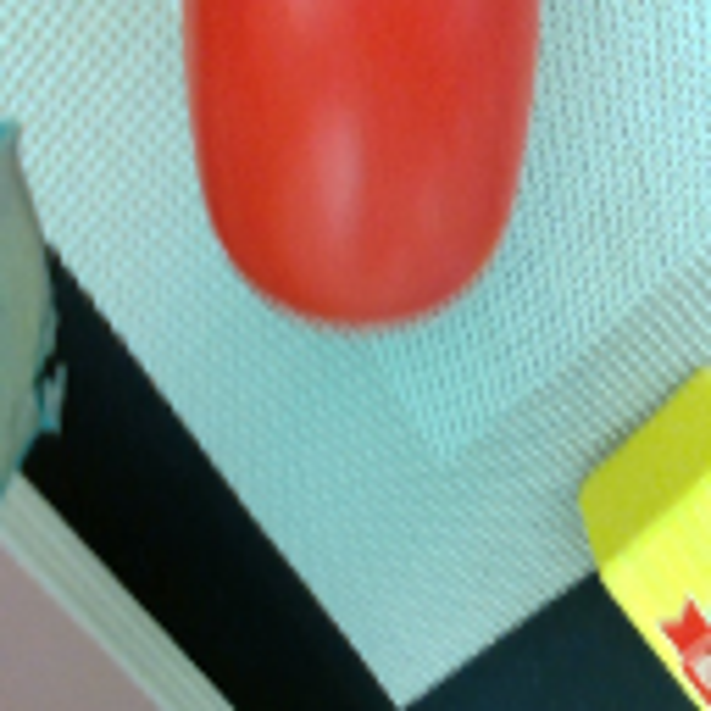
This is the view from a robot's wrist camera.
Is the camera more than 0.24 m away from pixel (524, 202)? (Y/N) N.
Is the camera more than 0.24 m away from the yellow box near (663, 541)? (Y/N) N.
Is the camera more than 0.2 m away from pixel (669, 541)? (Y/N) N.
Is the camera more than 0.072 m away from pixel (608, 441)? (Y/N) Y.
